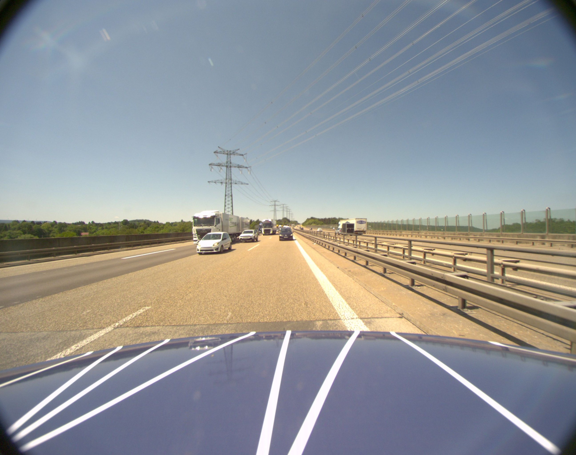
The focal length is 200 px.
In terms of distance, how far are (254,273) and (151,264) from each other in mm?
6537

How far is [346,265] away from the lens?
8.24 m

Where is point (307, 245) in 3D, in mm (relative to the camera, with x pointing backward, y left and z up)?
(-18113, -1607, -1405)

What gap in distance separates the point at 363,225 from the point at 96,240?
138ft

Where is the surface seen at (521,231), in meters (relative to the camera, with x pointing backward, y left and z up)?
(-21.00, -24.08, -0.17)

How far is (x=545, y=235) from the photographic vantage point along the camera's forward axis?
62.4ft

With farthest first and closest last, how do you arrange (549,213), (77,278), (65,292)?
(549,213), (77,278), (65,292)

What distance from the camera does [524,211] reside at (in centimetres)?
2098

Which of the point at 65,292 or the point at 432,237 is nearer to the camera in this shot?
the point at 65,292

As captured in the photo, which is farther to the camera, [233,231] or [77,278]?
[233,231]

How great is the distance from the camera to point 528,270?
178 inches

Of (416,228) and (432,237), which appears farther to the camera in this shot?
(416,228)

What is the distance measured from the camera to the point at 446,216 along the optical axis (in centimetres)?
3094

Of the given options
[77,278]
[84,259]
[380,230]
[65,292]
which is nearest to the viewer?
[65,292]

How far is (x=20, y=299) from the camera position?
18.3ft

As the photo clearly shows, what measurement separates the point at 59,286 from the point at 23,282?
7.74ft

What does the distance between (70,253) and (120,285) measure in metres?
13.6

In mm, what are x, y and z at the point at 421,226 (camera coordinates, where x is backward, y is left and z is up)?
(-36952, -24216, 521)

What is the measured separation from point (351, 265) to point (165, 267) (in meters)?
8.78

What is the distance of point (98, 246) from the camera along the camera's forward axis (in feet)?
52.8

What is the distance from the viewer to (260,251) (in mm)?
15432

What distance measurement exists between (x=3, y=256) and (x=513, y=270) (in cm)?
2115

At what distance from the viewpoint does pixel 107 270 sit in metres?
9.60
